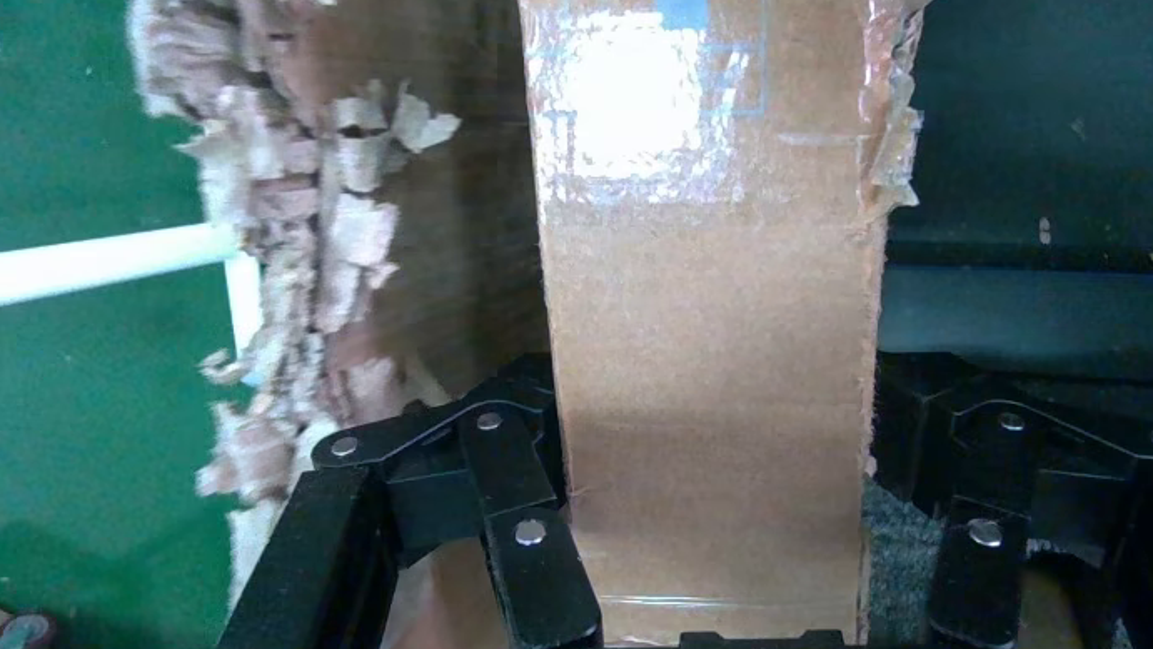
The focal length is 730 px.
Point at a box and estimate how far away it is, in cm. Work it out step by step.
Position in the image: (714, 281)
Edge pixels: (544, 271), (880, 271)
Span in the image = 880 - 544 = 336 px
Physical span ≈ 5.4 cm
Depth = focal length × physical span / span in the image = 730 × 5.4 / 336 = 11.7 cm
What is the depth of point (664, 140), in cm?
11.1
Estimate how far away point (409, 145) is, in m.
0.140
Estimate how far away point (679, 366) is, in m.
0.121
